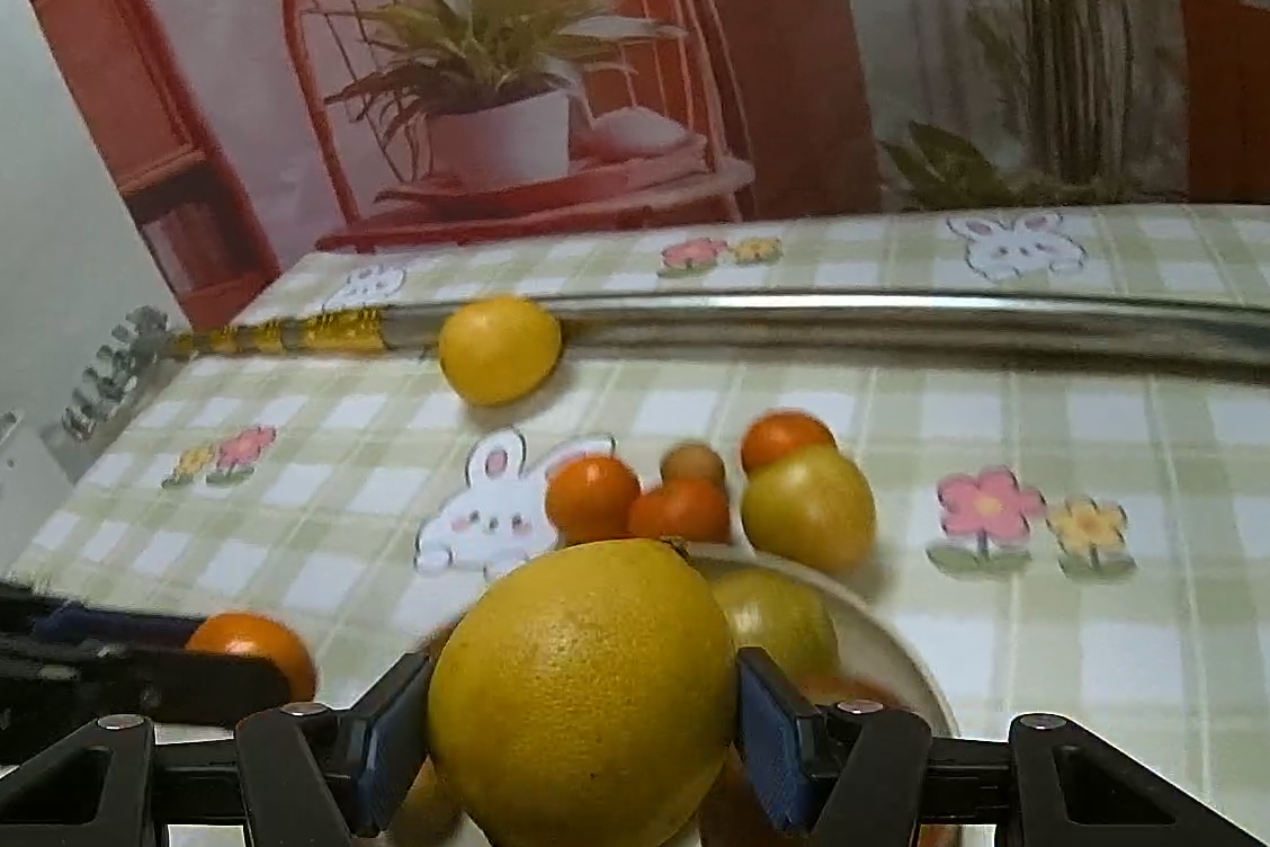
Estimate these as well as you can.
The camera is separated from the yellow lemon at pixel (580, 698) by 12 centimetres.
The estimated width of the yellow lemon at pixel (580, 698) is 5 centimetres.
